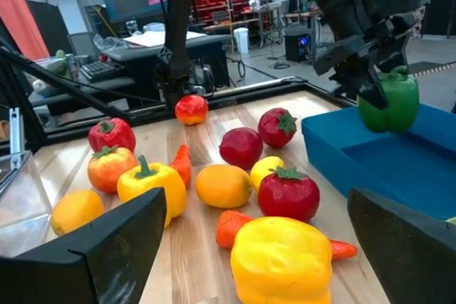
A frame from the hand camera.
If the gripper slid straight sideways into the orange carrot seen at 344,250, which side of the orange carrot, as the camera sees it, would not take the hit, right or left?
Right.
To drop the orange carrot out of the shot soonest, which way should the camera pan, right or left?
Left.
Would a gripper entering from the left border of the photo reach the blue tray seen at 428,165 sooner than one entering from the right border?
No.
